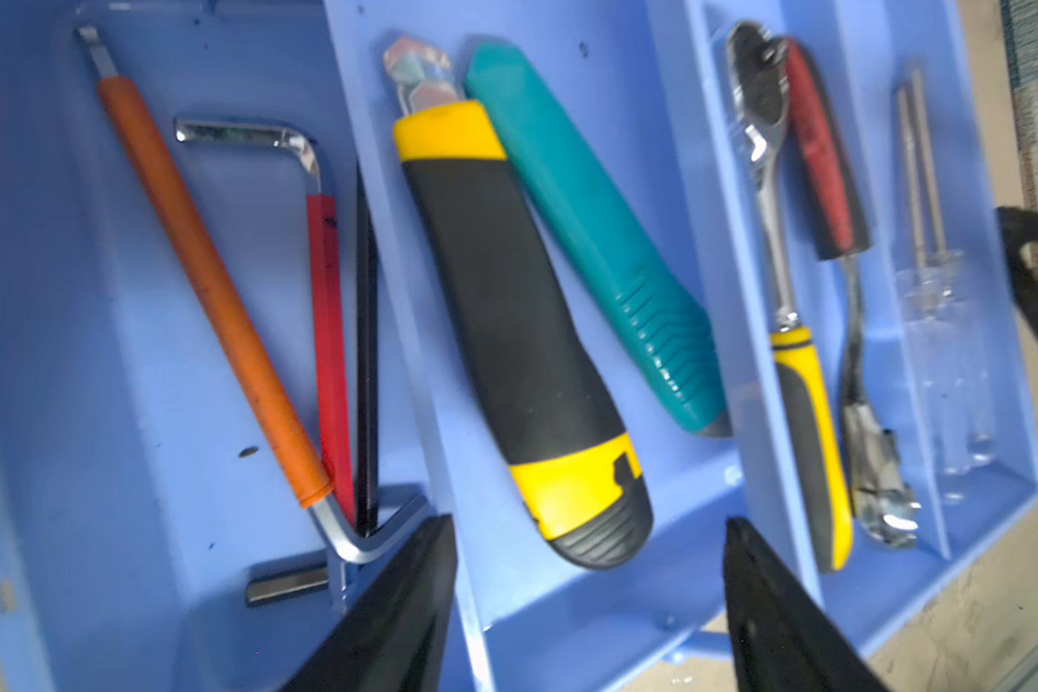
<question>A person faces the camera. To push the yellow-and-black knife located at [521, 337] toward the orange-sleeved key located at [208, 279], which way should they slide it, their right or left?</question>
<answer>Right</answer>
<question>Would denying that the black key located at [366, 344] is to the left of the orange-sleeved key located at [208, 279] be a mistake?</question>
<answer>No</answer>
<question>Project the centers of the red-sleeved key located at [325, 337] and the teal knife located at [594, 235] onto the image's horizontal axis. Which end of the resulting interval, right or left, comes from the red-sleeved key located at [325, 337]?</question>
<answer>Left</answer>
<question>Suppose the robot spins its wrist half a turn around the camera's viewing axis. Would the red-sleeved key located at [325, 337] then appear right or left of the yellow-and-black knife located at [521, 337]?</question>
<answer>Right</answer>
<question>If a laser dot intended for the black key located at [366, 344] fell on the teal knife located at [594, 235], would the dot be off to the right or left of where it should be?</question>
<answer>Right</answer>
